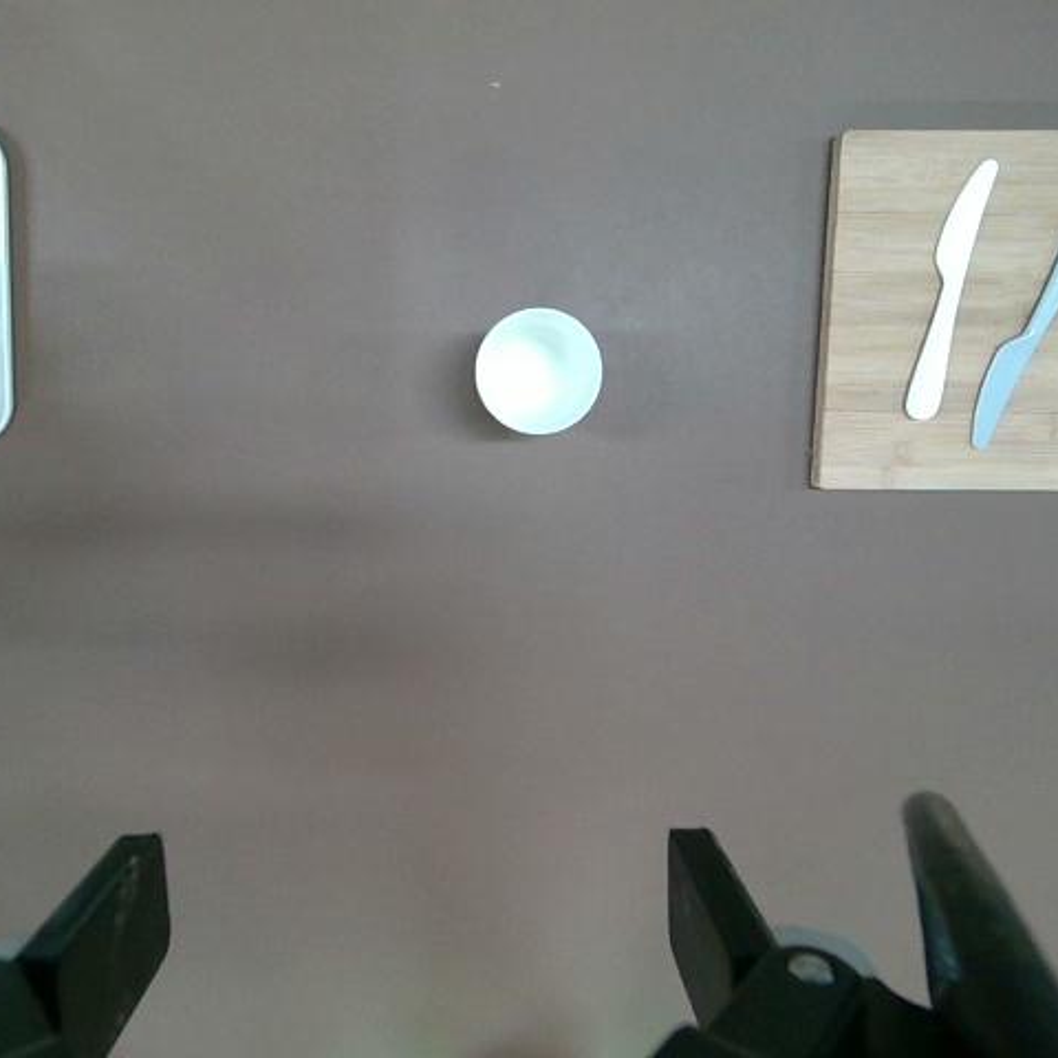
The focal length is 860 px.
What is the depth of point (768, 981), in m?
0.103
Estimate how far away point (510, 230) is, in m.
0.583
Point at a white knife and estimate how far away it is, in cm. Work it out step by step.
Pixel: (959, 232)
Edges: (915, 419), (977, 169)
Apparent span = √((977 − 915)² + (419 − 169)²) = 258 px
True span ≈ 16.8 cm
Depth = focal length × true span ÷ apparent span = 860 × 16.8 ÷ 258 = 56.0 cm
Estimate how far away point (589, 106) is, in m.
0.569
